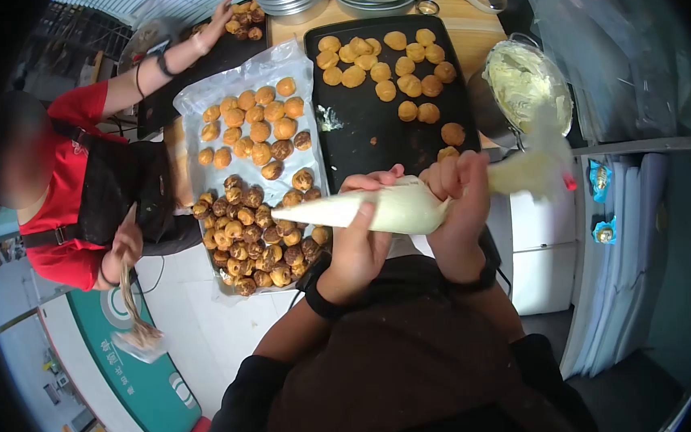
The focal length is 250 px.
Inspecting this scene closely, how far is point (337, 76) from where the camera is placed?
22.74 inches

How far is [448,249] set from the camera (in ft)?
0.87

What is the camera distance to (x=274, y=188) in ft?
2.15

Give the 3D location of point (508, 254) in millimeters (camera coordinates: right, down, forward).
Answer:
(637, 149, 815)

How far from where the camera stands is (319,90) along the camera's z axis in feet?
2.00

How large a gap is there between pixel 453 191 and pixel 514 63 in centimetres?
50.7

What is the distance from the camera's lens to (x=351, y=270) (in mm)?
273

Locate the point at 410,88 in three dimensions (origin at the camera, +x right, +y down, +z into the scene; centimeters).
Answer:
(16.0, -32.3, 55.3)

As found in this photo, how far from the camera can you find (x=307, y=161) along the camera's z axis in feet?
2.11

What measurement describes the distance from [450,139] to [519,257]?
2.029 feet

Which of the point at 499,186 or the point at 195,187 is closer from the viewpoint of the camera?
the point at 499,186

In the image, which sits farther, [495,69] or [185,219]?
[185,219]

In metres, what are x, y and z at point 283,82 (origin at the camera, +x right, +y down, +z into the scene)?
(-0.171, -0.357, 0.584)

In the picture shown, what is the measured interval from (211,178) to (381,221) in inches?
24.30

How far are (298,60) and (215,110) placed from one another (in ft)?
0.94

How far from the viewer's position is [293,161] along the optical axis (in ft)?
2.12

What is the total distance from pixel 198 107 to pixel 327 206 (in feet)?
2.18

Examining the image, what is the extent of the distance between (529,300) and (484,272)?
2.610 ft

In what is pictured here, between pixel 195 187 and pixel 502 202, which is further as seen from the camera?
pixel 502 202

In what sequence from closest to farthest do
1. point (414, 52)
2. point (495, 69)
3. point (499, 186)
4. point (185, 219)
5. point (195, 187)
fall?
1. point (499, 186)
2. point (495, 69)
3. point (414, 52)
4. point (195, 187)
5. point (185, 219)

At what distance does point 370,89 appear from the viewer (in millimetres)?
589

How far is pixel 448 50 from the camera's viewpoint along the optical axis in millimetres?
533

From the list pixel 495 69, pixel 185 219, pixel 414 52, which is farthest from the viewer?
pixel 185 219
